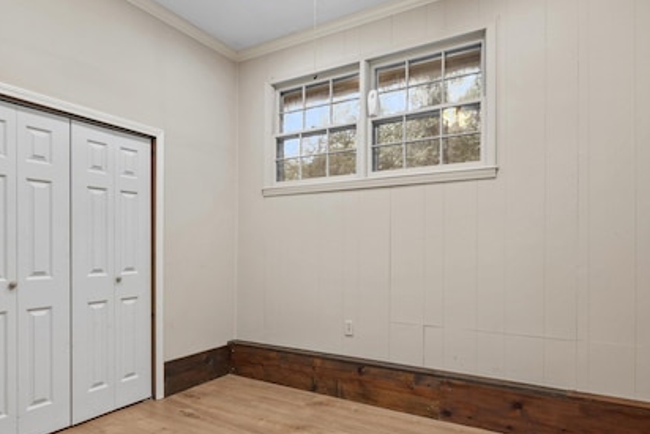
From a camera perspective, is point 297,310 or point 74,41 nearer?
point 74,41

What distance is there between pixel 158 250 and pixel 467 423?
2.58m

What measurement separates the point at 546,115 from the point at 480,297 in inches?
48.4

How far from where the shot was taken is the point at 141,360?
9.83 feet

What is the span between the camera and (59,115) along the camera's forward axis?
104 inches

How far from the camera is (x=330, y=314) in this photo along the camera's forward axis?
10.8 ft

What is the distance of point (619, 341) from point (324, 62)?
115 inches

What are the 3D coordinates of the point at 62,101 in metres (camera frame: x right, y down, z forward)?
(-1.67, -0.72, 2.62)

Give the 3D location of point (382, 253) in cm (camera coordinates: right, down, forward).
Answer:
(45, 29, 308)

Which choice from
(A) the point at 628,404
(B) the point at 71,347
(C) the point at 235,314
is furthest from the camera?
(C) the point at 235,314

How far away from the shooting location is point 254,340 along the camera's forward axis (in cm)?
365

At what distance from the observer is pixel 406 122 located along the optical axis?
3163 mm

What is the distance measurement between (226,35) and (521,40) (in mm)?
2398

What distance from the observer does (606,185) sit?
2375mm

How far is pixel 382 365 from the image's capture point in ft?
9.61

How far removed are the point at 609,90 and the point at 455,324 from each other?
1704 mm

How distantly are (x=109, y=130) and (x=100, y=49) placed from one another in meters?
0.54

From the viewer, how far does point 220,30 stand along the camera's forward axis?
11.8 feet

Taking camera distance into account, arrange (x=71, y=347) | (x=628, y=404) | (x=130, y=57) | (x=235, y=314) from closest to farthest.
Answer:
(x=628, y=404)
(x=71, y=347)
(x=130, y=57)
(x=235, y=314)

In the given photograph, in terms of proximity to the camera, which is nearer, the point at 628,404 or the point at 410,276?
the point at 628,404

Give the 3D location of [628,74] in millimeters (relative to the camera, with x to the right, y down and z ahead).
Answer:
(1752, -805, 2382)

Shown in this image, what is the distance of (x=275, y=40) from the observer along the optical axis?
3.75 m
